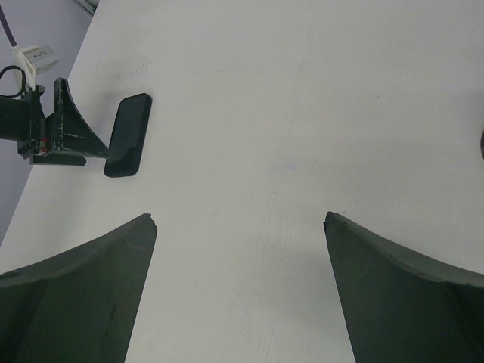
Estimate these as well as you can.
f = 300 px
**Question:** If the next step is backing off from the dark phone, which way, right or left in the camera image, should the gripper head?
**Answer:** right

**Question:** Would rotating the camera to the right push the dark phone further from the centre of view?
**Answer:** yes

